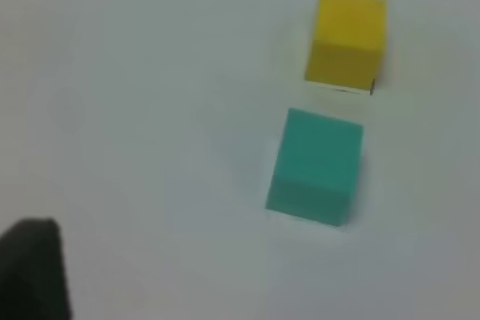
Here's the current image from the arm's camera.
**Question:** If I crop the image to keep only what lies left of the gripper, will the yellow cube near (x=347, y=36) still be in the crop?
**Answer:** no

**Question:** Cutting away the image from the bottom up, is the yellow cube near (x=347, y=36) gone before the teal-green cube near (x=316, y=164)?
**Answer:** no

